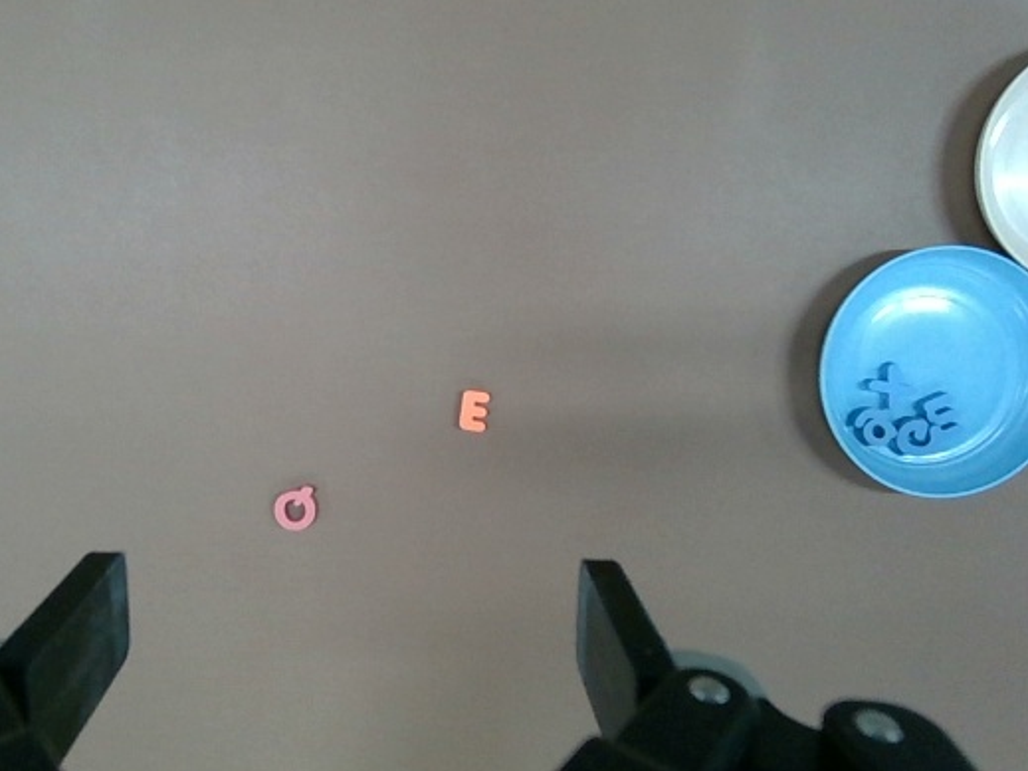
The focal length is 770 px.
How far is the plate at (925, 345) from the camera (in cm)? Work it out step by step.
True size ~ 19.3 cm
Edge pixels: (924, 250), (924, 496)
Size in pixels = 496 - 250 = 246 px
Depth = focal length * true size / size in pixels = 770 * 19.3 / 246 = 60.4 cm
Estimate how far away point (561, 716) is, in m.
0.63
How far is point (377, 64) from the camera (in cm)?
60.2
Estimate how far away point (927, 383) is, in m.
0.61
